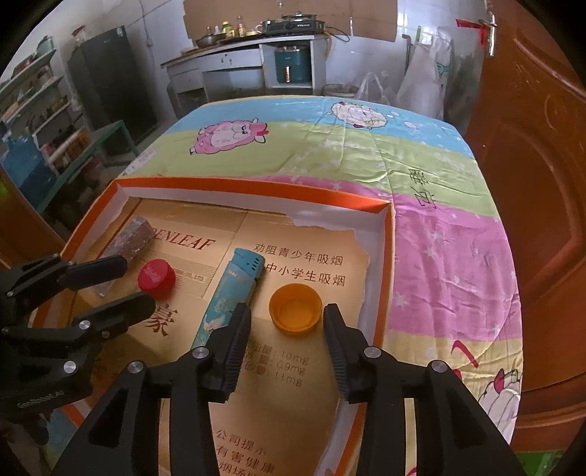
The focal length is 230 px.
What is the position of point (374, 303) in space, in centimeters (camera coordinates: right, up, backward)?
(5.0, -3.1, -12.3)

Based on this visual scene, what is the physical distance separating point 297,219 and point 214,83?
182.8 cm

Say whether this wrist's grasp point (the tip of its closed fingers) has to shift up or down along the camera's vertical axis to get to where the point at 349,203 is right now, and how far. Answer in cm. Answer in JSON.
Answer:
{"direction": "up", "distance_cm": 6.9}

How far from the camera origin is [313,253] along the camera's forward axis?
0.16 m

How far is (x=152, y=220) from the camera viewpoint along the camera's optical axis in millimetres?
200

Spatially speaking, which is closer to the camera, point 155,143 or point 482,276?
point 482,276

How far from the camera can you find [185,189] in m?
0.19

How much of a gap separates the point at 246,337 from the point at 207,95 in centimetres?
186.7

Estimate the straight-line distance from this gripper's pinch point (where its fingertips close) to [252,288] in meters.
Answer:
0.03

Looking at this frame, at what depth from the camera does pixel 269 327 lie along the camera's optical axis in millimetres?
131

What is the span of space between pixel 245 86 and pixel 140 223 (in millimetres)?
1862

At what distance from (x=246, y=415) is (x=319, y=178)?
0.664ft

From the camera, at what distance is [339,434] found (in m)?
0.09

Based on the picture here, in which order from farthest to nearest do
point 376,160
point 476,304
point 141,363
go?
point 376,160, point 476,304, point 141,363

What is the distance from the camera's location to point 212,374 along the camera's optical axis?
0.07 meters

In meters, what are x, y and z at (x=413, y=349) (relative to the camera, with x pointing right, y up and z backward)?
(0.079, -0.063, -0.118)

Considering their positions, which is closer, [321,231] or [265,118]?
[321,231]

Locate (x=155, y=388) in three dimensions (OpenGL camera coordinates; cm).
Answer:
(-5.0, -5.1, -6.2)

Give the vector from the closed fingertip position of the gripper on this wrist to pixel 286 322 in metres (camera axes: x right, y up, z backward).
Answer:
(-0.002, -0.006, 0.000)

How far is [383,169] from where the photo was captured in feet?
0.70

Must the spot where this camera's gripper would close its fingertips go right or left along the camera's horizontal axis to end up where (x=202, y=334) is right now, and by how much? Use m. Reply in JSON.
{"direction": "left", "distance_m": 0.051}

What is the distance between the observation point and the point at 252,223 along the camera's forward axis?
7.12 inches

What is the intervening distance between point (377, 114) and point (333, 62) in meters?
1.53

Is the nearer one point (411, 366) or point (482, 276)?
point (411, 366)

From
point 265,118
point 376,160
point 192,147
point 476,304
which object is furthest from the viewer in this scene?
point 265,118

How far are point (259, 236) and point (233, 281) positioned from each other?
0.155 feet

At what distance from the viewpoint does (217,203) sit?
0.19 metres
